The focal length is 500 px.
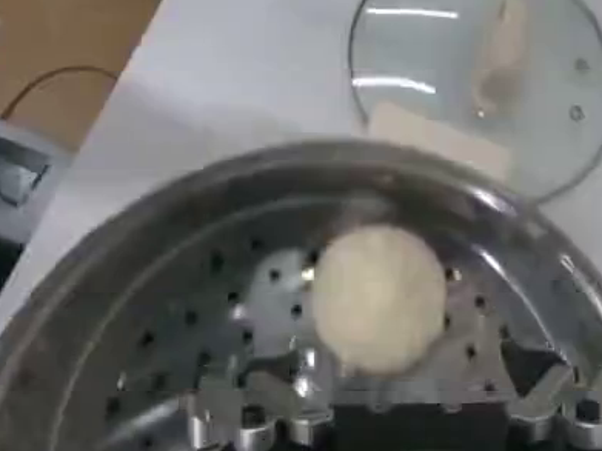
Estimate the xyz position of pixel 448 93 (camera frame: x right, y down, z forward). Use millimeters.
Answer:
(147, -132, 488)

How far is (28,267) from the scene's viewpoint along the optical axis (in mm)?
448

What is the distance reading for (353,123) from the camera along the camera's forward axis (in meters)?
0.49

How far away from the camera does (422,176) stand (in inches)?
9.07

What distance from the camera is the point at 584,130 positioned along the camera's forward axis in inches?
18.52

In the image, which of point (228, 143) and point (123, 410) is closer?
point (123, 410)

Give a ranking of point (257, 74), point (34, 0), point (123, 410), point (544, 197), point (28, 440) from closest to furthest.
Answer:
point (28, 440)
point (123, 410)
point (544, 197)
point (257, 74)
point (34, 0)

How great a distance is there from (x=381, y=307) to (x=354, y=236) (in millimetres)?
40

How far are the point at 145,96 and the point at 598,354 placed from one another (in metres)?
0.43

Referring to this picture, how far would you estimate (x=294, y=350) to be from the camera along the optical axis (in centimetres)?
27.3

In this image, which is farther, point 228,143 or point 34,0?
point 34,0

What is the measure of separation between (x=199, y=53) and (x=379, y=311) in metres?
0.36

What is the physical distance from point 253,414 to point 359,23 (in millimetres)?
466

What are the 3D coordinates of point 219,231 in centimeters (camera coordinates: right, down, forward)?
(-4.3, 0.4, 28.6)

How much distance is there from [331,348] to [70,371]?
0.13 m

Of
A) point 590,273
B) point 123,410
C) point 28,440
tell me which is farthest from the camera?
point 123,410

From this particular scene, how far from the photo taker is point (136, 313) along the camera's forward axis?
0.909ft

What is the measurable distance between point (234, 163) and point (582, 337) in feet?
0.62

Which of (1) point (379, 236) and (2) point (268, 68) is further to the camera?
(2) point (268, 68)

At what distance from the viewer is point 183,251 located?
281 millimetres

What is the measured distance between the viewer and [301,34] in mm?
513

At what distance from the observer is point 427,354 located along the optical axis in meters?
0.27

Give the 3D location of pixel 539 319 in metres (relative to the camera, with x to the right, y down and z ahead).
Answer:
(0.131, 0.052, 0.258)
